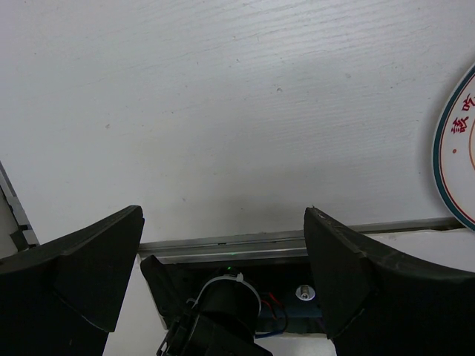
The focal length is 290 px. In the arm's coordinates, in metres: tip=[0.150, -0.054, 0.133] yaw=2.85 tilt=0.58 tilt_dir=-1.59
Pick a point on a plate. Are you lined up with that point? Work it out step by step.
Plate: pixel (454, 140)
Where the gripper would land: (251, 156)
Offset right in the picture ≈ 0.156 m
Offset up in the picture ≈ 0.023 m
Picture right, in the arm's axes = (cos(yaw), sin(yaw)) = (cos(2.85), sin(2.85)) = (-0.958, 0.287)
Picture up, in the arm's axes = (-sin(yaw), cos(yaw)) = (-0.287, -0.958)
Move = offset right × picture right + offset up × picture up = 0.156 × (-0.958, 0.287) + 0.023 × (-0.287, -0.958) = (-0.156, 0.023) m
New position = tip + move = (0.150, -0.054) + (-0.156, 0.023) = (-0.006, -0.031) m
Distance to move = √((-0.156)² + 0.023²) = 0.158 m
Lined up (within 0.02 m)? 0.158 ≥ 0.02, so no
